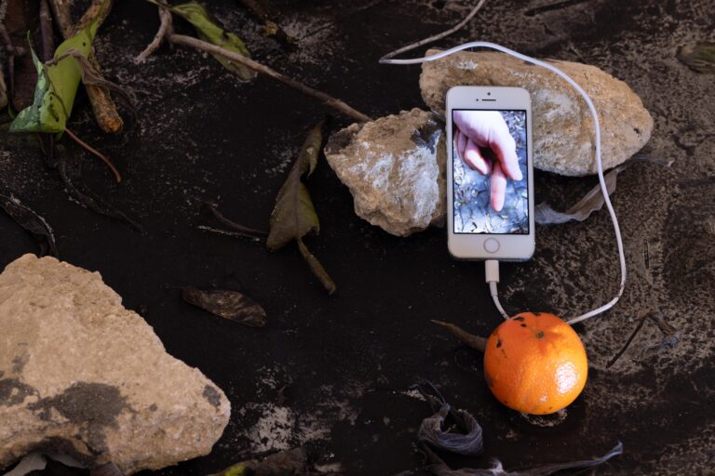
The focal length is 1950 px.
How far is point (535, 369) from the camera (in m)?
1.249
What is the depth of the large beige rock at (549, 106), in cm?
134.7
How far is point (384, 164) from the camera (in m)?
1.320
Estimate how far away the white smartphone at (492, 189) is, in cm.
132.2
